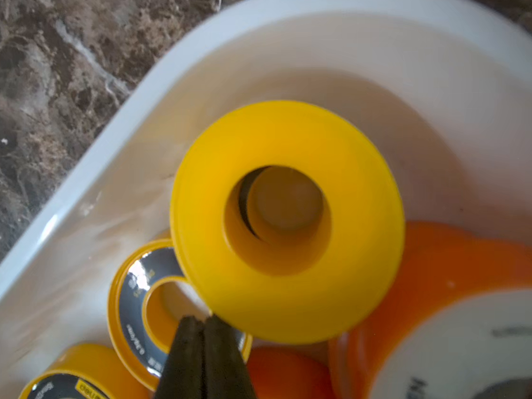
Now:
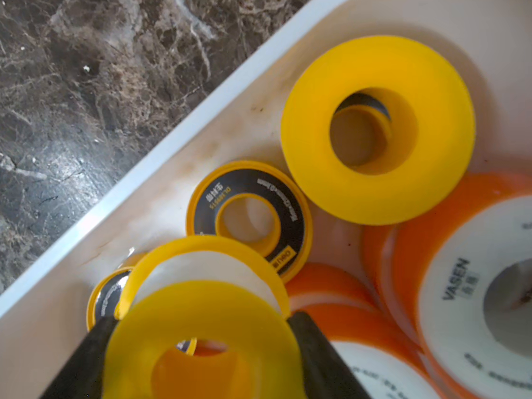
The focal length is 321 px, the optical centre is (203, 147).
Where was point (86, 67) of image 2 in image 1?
[4, 140]
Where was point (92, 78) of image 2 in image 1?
[11, 151]
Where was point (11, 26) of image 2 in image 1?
out of view
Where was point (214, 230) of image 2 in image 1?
[141, 322]
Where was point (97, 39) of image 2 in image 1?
[12, 108]
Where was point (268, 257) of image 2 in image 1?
hidden
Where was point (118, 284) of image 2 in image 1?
[43, 392]
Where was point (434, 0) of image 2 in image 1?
[319, 45]
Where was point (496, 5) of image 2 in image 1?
[397, 44]
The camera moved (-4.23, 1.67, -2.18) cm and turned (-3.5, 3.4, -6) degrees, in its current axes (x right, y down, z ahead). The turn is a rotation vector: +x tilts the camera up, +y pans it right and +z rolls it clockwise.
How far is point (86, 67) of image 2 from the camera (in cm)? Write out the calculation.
Match in image 1: (4, 140)
Lens distortion: small
Corrected for the turn = (4, 140) rotated by (3.5, -3.4, 6) degrees = (-22, 97)
Parallax in x = -22 - 86 = -108 px
Pixels from centre = -22 - 203 = -225 px
Depth = (focal length × move right - pixels from centre × move ahead) / parallax = (321 × (-4.23) - (-225) × (-2.18)) / (-108) = (-1357.83 - 490.5) / (-108) = -1848.33 / (-108) = 17.1 cm
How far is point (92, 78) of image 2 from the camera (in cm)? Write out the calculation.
Match in image 1: (11, 151)
Lens distortion: small
Corrected for the turn = (11, 151) rotated by (3.5, -3.4, 6) degrees = (-15, 109)
Parallax in x = -15 - 92 = -107 px
Pixels from centre = -15 - 203 = -218 px
Depth = (focal length × move right - pixels from centre × move ahead) / parallax = (321 × (-4.23) - (-218) × (-2.18)) / (-107) = (-1357.83 - 475.24) / (-107) = -1833.07 / (-107) = 17.1 cm
